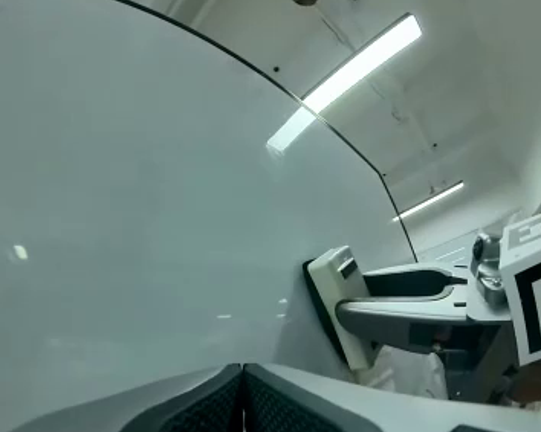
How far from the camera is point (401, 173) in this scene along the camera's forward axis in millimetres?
3700

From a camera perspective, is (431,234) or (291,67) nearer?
(291,67)

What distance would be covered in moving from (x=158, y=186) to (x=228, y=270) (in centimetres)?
7.9

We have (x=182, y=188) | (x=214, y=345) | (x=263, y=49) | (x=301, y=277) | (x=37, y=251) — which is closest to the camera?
(x=37, y=251)

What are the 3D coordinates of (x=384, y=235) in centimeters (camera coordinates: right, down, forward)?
(25.6, 3.9, 50.2)

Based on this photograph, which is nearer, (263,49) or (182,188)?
(182,188)

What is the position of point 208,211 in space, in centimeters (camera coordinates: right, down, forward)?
(-4.7, -0.4, 17.4)

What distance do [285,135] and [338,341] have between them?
0.990 feet

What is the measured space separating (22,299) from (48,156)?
0.296 feet

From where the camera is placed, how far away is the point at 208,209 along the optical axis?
175 millimetres

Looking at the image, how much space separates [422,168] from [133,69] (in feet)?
14.314

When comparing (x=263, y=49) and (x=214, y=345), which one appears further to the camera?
(x=263, y=49)

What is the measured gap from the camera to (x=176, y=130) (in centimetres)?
19.9

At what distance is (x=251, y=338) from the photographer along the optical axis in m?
0.142

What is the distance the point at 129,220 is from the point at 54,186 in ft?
0.163

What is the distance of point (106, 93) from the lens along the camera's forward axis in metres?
0.163

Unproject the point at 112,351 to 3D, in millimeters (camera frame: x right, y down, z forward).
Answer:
(-74, 63, 81)

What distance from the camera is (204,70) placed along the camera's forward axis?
1.003 ft

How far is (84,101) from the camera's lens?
14.4 centimetres

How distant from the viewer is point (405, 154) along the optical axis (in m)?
3.405

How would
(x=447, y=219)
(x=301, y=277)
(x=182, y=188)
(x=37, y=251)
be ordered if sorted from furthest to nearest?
(x=447, y=219) > (x=301, y=277) > (x=182, y=188) > (x=37, y=251)

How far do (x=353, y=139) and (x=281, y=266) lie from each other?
335.3 cm

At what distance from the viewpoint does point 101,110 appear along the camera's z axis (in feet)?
0.496
